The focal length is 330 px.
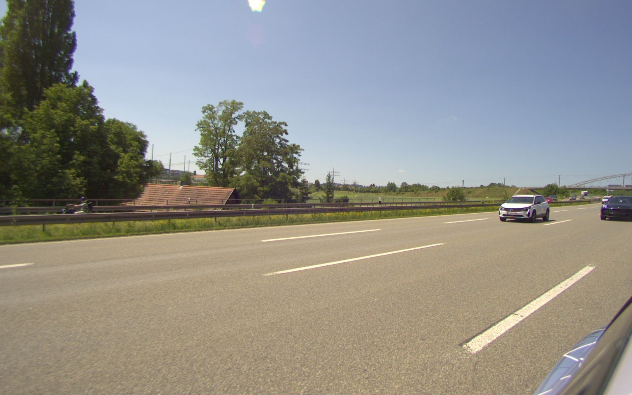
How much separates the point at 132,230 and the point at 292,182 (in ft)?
81.9

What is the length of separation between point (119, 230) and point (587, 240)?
16.5 metres

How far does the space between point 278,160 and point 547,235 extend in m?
29.2

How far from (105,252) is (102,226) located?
169 inches

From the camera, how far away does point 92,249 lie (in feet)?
28.7

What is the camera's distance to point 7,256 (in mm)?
7727

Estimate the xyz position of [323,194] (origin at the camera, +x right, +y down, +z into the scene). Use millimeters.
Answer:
(1700, 151, 46628)

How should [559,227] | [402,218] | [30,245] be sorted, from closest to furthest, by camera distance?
[30,245] → [559,227] → [402,218]

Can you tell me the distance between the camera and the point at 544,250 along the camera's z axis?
8.96 m

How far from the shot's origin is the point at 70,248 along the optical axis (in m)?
8.99

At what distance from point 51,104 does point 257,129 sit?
1909 centimetres

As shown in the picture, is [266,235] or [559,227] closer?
[266,235]

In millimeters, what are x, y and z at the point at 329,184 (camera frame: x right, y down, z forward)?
(2563, -1240, 46169)

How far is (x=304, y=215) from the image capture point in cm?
1809

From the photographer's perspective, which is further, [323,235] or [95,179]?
[95,179]

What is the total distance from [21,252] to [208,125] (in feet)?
142

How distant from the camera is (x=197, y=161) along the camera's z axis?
47.3m

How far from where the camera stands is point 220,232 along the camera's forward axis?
12782 mm

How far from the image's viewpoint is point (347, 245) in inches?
382

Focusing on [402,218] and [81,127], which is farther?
[81,127]

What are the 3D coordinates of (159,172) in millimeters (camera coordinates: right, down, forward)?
(-21914, -2949, 47077)

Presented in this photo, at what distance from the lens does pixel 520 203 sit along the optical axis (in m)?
19.6

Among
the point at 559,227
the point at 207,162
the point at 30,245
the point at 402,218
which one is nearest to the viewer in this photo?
the point at 30,245
